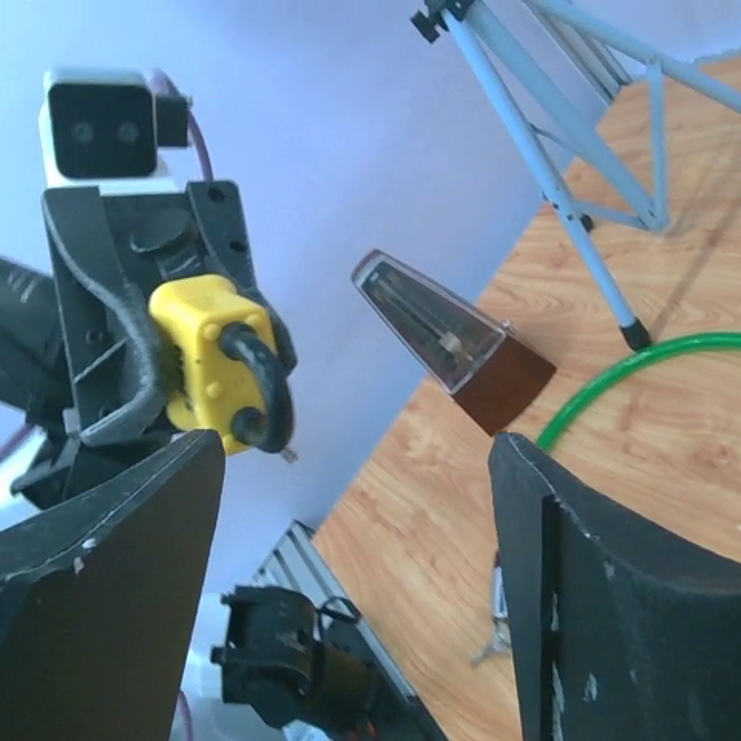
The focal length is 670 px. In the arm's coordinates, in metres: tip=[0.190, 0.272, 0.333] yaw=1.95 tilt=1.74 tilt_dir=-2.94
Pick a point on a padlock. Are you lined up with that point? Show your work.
Padlock: at (206, 348)
Spot straight below the gripper: right of the image
Offset right in the image ≈ -0.028 m
Offset up in the image ≈ 0.039 m
Image right, in the arm's axes = (cos(yaw), sin(yaw)) = (cos(1.95), sin(1.95)) = (-0.370, 0.929)
Image up, in the arm's axes = (-sin(yaw), cos(yaw)) = (-0.929, -0.370)
Move = offset right · image right + offset up · image up = -0.028 · (-0.370, 0.929) + 0.039 · (-0.929, -0.370) = (-0.026, -0.040) m
New position = tip + move = (0.190, 0.272) + (-0.026, -0.040) = (0.164, 0.232) m
Length of the move = √((-0.026)² + (-0.040)²) = 0.048 m
Lined up (within 0.02 m)? 0.048 ≥ 0.02, so no
